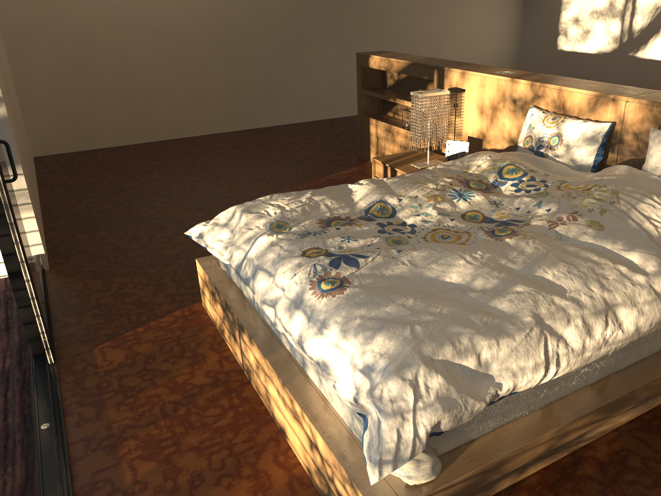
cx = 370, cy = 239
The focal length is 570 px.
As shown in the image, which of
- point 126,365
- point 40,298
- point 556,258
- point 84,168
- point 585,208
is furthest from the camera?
point 84,168

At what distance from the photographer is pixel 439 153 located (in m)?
4.45

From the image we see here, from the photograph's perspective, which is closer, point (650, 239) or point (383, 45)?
point (650, 239)

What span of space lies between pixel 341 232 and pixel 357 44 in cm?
537

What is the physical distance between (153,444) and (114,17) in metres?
5.02

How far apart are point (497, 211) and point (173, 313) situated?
5.53 ft

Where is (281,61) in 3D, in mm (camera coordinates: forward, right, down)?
(6707, -1048, -2097)

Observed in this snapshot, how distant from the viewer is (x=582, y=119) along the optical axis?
312cm

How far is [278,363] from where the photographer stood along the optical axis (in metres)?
2.06

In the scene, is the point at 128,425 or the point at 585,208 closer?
the point at 128,425

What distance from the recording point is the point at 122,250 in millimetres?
3637

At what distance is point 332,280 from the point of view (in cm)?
195

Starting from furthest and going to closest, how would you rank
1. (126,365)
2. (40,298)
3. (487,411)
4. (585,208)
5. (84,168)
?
1. (84,168)
2. (40,298)
3. (126,365)
4. (585,208)
5. (487,411)

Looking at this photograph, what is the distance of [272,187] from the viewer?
15.6ft

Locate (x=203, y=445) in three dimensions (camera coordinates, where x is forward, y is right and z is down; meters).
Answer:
(2.06, -0.60, 0.74)

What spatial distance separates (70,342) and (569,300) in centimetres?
223

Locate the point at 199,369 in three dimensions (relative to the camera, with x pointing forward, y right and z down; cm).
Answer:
(248, -74, 56)

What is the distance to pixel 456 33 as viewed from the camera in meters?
7.81

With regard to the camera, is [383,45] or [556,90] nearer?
[556,90]

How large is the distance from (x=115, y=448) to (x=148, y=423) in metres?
0.15

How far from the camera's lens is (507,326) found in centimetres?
170

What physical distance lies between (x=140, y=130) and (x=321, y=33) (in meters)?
2.39

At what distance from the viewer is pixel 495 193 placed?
2740mm
